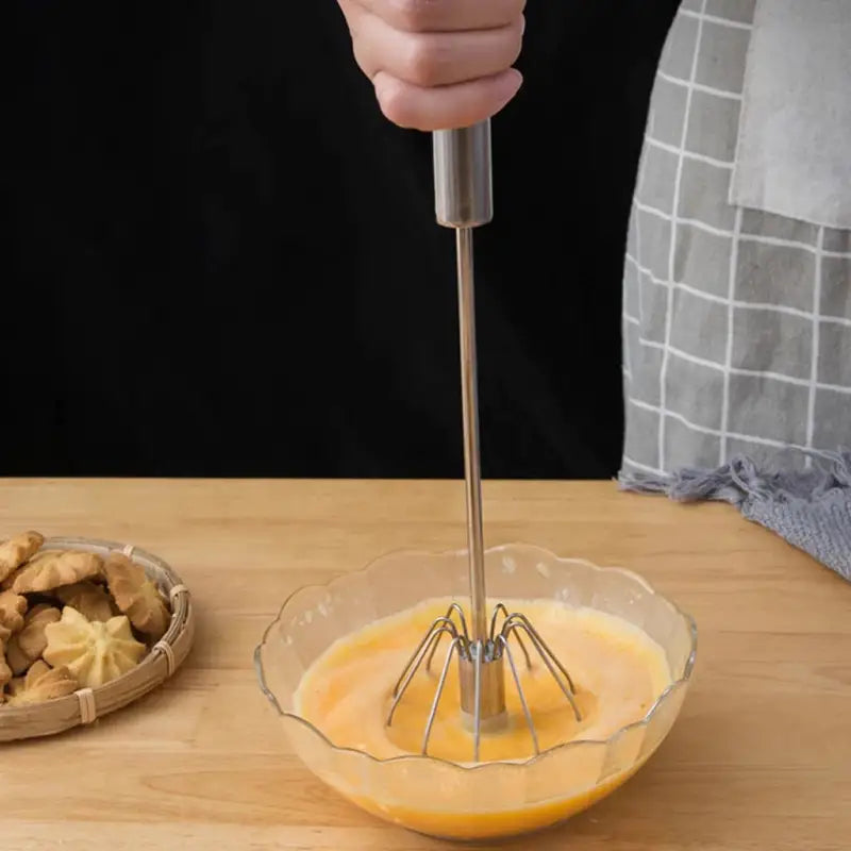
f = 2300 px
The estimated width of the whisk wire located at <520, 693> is 2 millimeters.
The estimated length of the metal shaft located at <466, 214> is 184 millimeters.
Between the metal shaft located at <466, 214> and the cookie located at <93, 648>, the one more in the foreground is the metal shaft.
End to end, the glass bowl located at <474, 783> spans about 165 millimeters.
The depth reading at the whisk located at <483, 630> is 932 millimeters.
